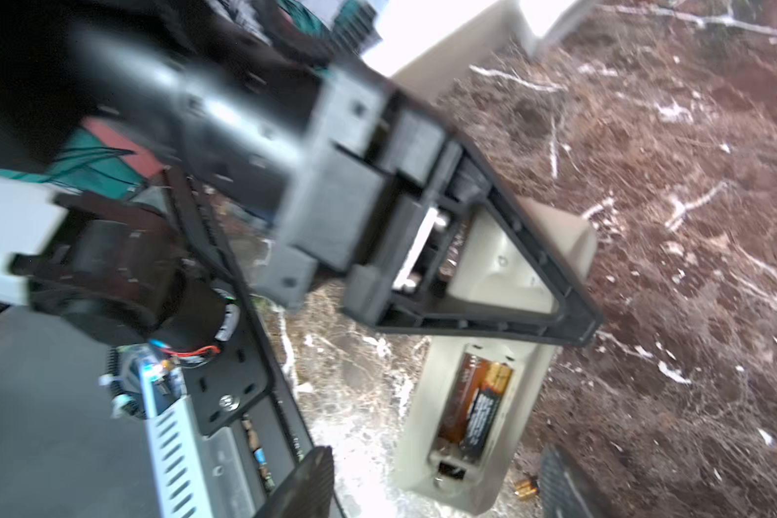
The remote control at (518,417): still ahead of the fingertips after they advance 1.6 cm in the direction they face? Return a boolean.
=> true
The gripper must shift which way to line up with the remote control at (518,417), left or right?
=> right
